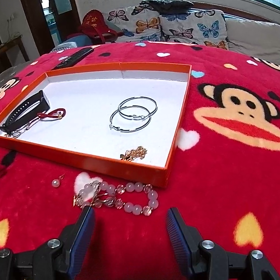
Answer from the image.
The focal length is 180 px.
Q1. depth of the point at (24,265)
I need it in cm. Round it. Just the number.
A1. 5

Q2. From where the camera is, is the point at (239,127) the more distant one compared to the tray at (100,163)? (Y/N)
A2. Y

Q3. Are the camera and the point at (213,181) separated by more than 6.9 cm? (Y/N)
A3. Y

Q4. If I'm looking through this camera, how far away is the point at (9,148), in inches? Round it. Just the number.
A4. 8

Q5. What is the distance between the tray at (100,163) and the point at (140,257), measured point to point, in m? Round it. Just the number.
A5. 0.08

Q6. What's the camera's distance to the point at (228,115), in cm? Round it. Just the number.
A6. 20

